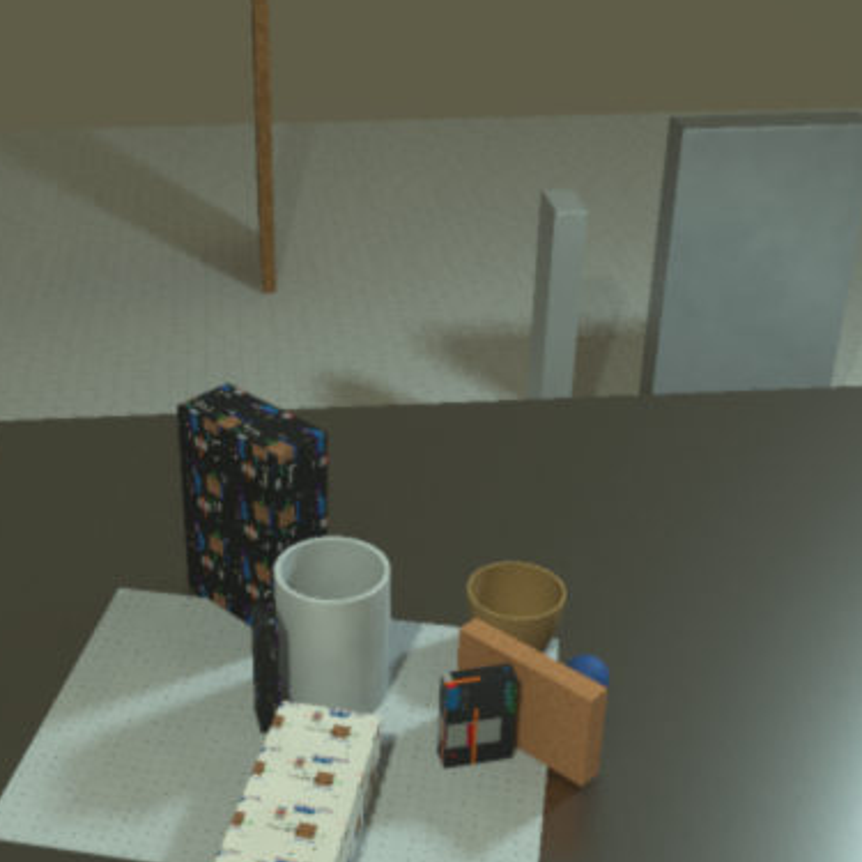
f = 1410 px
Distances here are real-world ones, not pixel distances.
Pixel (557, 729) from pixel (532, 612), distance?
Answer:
0.19 meters.
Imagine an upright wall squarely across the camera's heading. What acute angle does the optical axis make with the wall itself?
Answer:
61 degrees.
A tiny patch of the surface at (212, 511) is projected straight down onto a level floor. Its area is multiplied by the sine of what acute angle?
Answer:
0 degrees.
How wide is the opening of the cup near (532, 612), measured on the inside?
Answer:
0.08 meters.
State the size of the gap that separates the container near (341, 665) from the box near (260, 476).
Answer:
0.03 meters.
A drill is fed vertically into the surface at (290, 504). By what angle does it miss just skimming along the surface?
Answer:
0 degrees.
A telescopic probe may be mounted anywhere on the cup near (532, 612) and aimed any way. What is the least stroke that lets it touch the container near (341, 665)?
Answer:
0.08 meters.
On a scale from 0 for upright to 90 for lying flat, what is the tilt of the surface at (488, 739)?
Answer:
0 degrees.
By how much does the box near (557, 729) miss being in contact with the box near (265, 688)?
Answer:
0.15 meters.
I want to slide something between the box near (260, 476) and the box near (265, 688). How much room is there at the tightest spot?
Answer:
0.08 meters.
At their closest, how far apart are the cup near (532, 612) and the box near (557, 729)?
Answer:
0.04 meters.
